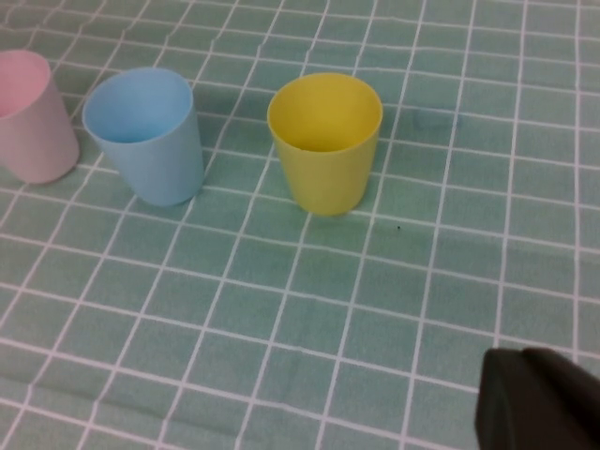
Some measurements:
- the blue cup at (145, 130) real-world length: 103 mm
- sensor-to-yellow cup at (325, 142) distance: 450 mm
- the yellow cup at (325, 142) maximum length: 104 mm
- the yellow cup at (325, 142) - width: 68 mm
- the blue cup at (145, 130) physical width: 72 mm
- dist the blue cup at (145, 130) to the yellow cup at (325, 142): 143 mm
